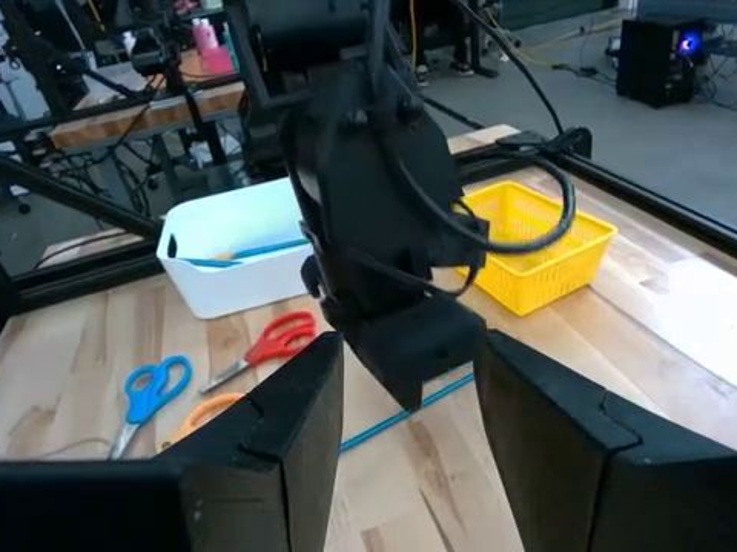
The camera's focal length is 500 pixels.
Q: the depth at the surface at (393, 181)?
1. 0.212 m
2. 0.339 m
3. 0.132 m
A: 1
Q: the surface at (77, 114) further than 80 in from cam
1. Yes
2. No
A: 2
